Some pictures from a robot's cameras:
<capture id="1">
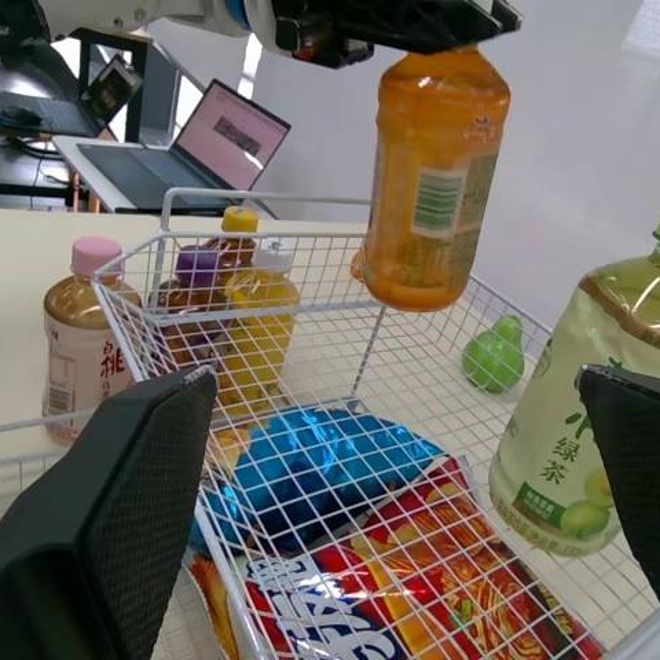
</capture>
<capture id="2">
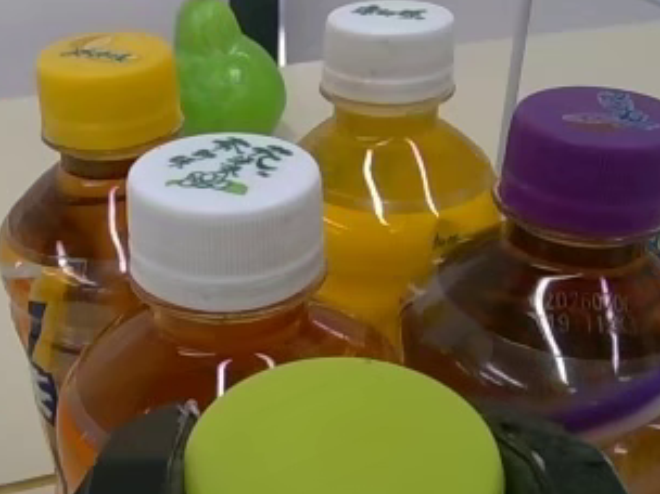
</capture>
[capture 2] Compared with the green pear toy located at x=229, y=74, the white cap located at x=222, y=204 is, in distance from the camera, closer.
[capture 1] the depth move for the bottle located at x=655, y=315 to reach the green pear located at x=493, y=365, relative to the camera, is farther
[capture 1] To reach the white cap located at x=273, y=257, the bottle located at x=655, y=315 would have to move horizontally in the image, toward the left.
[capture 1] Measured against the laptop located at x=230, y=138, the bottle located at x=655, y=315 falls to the right in the image.
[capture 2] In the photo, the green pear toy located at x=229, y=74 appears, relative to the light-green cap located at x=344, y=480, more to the left.
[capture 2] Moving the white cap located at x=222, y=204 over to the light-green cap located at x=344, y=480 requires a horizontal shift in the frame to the right.
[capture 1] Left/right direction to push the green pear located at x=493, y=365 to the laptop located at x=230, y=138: left.
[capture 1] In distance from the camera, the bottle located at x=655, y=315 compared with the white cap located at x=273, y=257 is closer.
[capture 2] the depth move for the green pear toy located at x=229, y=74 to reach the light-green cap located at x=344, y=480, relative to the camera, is closer
